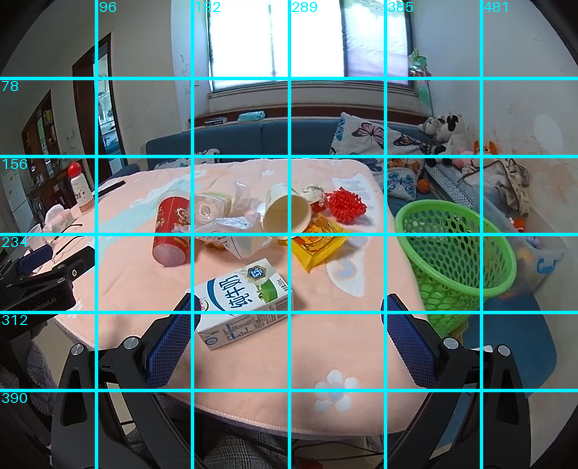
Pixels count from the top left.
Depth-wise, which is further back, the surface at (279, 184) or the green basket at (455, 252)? green basket at (455, 252)
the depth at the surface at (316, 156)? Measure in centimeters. 136.3
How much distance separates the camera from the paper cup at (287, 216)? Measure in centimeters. 33.1
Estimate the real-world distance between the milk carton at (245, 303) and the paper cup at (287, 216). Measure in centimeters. 15.7
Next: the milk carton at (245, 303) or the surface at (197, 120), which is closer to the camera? milk carton at (245, 303)
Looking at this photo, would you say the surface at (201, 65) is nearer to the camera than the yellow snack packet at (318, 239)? no
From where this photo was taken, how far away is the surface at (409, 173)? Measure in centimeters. 113.3
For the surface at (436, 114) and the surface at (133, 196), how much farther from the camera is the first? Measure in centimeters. 64.2
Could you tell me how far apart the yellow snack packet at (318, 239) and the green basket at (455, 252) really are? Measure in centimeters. 38.4
